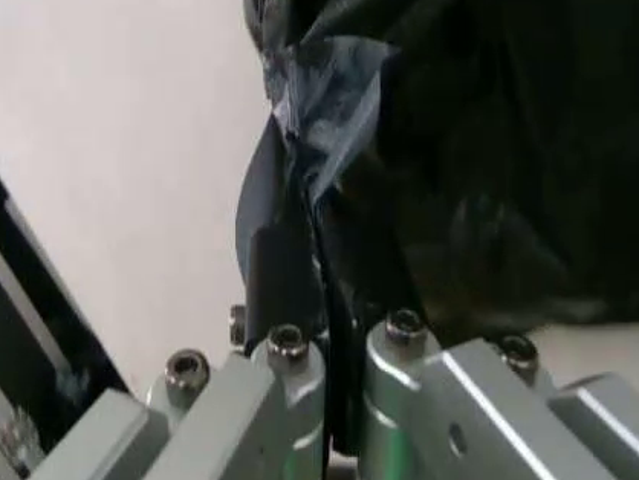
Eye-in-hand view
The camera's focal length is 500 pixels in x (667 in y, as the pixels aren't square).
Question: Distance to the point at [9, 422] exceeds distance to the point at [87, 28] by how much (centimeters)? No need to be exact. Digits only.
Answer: 57

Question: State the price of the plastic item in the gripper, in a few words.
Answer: Can't tell from the photo

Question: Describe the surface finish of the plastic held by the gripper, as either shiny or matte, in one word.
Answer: Shiny

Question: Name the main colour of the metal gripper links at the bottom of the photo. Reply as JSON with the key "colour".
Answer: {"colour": "grey"}

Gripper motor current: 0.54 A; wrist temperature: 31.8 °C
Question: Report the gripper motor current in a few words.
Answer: 0.54 A

